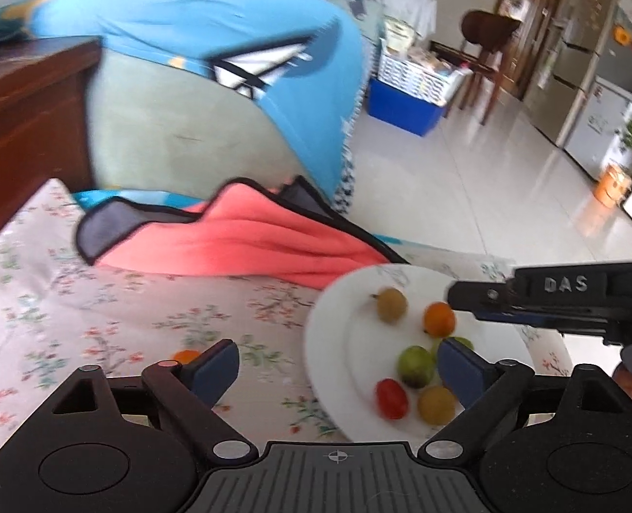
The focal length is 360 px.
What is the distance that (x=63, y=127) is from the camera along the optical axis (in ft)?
1.027

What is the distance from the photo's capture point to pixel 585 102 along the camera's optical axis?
6.688ft

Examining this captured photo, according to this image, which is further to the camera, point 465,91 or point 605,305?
point 465,91

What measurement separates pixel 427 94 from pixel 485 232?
79.7cm

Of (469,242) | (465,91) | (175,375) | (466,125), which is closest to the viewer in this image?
(175,375)

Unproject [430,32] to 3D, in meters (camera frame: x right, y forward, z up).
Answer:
(0.732, 1.984, 1.484)

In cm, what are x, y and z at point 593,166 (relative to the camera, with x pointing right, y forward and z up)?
(194.7, 196.2, 64.7)

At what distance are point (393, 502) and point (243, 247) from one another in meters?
0.286

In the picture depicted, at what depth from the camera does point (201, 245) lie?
1.000ft

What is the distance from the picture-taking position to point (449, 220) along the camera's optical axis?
110.6 centimetres

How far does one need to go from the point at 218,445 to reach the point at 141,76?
15.44 inches

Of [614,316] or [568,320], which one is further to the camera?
[568,320]

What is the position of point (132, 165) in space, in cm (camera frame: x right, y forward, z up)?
(-22.7, 39.7, 11.1)

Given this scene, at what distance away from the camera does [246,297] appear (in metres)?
0.305

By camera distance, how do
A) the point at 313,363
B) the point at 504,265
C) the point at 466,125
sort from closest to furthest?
1. the point at 313,363
2. the point at 504,265
3. the point at 466,125

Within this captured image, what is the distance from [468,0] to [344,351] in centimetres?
464.9

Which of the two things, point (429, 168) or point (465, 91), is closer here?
point (429, 168)

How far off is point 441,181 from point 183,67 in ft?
3.889

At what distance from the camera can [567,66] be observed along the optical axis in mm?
2221

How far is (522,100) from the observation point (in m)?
3.415

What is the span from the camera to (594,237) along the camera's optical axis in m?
1.323

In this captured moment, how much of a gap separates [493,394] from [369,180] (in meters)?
1.166

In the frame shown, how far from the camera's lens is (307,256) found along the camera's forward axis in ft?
1.093
